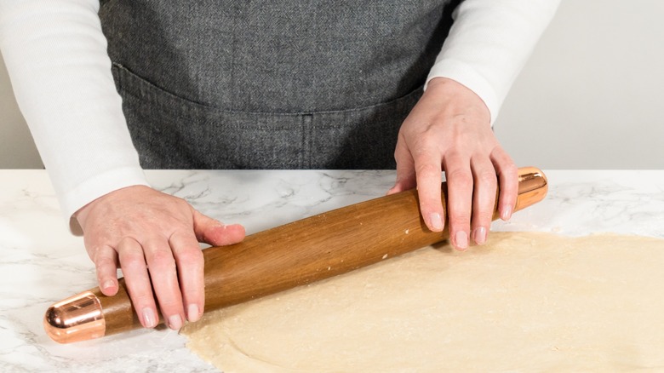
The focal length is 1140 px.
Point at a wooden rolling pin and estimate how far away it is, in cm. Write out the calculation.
Pixel: (282, 260)
Edges: (47, 328), (544, 181)
Apparent size = sqrt((544 - 47)^2 + (328 - 181)^2) = 518 px
True size ≈ 45.8 cm
Distance from the camera = focal length * true size / apparent size = 1140 * 45.8 / 518 = 100.8 cm
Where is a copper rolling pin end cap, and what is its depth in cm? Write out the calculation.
Pixel: (75, 318)
Edges: (43, 327), (102, 312)
Apparent size = sqrt((102 - 43)^2 + (327 - 312)^2) = 61 px
True size ≈ 4.9 cm
Distance from the camera = focal length * true size / apparent size = 1140 * 4.9 / 61 = 91.6 cm
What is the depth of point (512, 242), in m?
1.10
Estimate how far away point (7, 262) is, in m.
1.07
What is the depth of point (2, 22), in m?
1.09
